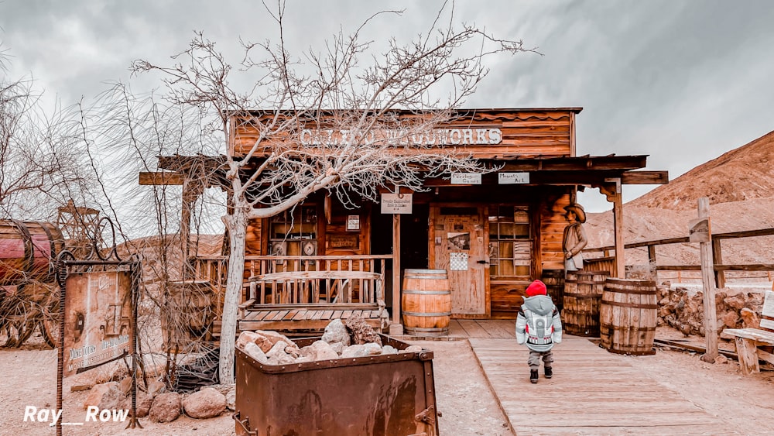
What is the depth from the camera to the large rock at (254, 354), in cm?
272.9
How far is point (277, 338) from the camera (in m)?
3.29
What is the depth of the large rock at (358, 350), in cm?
300.2
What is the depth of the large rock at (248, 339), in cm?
322.1
